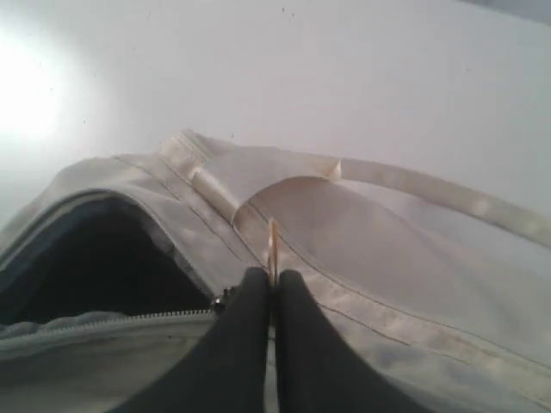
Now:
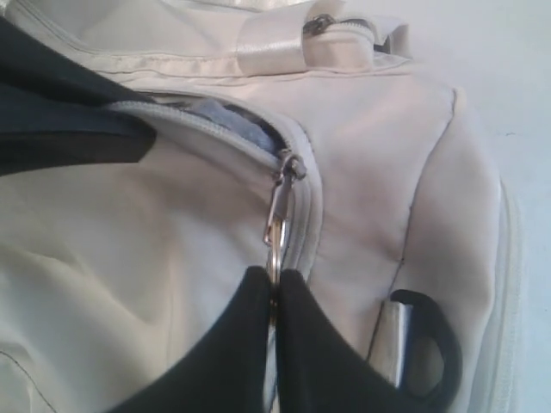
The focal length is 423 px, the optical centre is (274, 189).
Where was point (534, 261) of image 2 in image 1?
out of view
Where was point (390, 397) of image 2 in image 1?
on the gripper
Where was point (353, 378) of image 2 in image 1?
on the gripper
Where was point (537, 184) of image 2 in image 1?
out of view
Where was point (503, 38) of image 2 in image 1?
out of view
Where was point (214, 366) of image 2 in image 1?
on the gripper
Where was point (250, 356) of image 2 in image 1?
on the gripper
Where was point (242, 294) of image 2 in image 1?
on the gripper
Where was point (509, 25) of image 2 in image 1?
out of view
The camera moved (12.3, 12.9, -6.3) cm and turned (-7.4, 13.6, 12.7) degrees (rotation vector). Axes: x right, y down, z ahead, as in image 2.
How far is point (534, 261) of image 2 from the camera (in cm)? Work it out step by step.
Match in image 1: out of view, so can't triangulate
Depth by eye: about 29.4 cm
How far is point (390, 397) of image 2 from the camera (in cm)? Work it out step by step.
Match in image 1: it moves with the camera, so can't triangulate
Depth by eye: about 6.5 cm
